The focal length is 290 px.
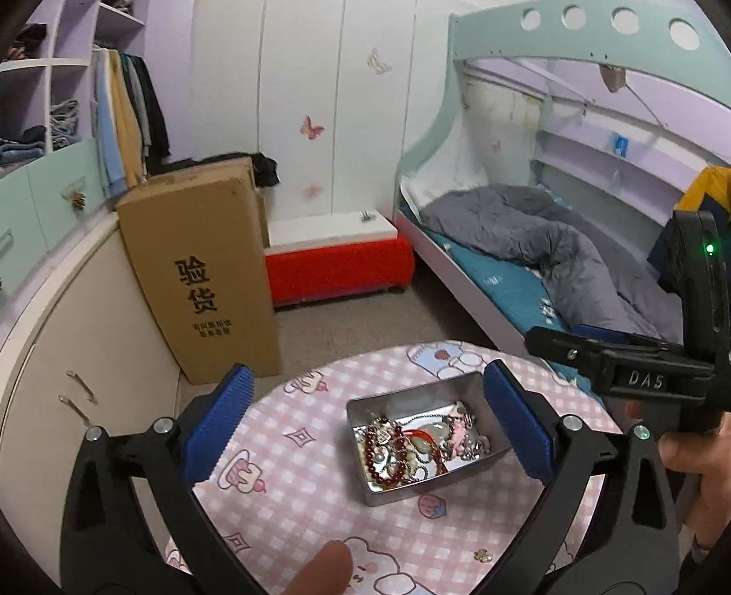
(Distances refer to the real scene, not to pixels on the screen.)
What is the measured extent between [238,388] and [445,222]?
134.4cm

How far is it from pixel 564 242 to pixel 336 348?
42.88 inches

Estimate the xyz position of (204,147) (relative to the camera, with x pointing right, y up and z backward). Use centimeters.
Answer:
(-80.3, 73.0, -111.4)

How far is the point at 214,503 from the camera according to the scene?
8.00 inches

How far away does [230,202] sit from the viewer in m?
0.711

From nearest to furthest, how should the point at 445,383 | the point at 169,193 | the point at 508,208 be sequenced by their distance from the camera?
the point at 445,383 < the point at 169,193 < the point at 508,208

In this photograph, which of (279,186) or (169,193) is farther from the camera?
(279,186)

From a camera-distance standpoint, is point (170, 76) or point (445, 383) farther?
point (170, 76)

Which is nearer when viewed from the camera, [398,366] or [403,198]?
[398,366]

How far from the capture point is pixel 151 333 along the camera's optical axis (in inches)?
32.17

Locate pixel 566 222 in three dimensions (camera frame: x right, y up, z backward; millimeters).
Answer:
(1046, 380, -1195)

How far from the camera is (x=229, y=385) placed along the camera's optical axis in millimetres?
94

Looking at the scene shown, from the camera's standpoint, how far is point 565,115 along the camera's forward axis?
1351 millimetres

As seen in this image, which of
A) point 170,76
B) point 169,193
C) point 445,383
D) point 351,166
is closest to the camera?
point 445,383

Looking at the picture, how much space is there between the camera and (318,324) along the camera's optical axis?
143.0 centimetres

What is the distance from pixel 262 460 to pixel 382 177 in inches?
61.34

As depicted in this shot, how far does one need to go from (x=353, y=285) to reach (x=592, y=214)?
64.34 inches

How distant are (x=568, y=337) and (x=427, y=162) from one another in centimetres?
165.1

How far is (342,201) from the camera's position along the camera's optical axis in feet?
5.113

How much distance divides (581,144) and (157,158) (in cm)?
241.1

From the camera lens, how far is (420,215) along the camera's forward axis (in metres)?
1.404

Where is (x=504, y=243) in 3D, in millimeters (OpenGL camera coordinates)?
(600, 229, -1128)

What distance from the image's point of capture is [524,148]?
1654 millimetres
